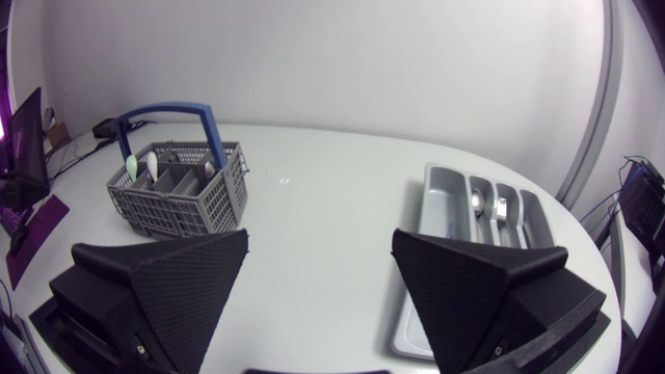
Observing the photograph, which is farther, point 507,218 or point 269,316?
point 507,218

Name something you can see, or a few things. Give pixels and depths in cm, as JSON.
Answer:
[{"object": "organizer", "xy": [447, 212], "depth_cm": 40.4}, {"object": "basket", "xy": [180, 187], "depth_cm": 30.0}]

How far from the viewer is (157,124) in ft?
2.626

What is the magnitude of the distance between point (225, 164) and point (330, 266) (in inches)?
8.20

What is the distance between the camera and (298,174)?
1.669 ft

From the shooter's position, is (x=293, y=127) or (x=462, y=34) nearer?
(x=462, y=34)

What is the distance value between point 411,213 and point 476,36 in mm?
504

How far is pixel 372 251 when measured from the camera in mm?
339

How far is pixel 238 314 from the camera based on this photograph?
25.0 centimetres

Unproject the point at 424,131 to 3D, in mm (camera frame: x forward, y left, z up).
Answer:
(648, -300, 129)

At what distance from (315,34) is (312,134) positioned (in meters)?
0.284

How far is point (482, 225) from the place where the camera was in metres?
0.364

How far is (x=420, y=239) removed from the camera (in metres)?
0.078

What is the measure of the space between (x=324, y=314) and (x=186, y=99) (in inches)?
32.67

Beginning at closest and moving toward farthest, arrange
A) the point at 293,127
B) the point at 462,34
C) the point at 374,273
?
the point at 374,273 < the point at 462,34 < the point at 293,127

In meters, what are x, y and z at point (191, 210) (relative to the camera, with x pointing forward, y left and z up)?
(0.268, 0.169, -0.045)

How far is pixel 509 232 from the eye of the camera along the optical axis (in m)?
0.340

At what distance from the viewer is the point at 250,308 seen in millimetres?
260
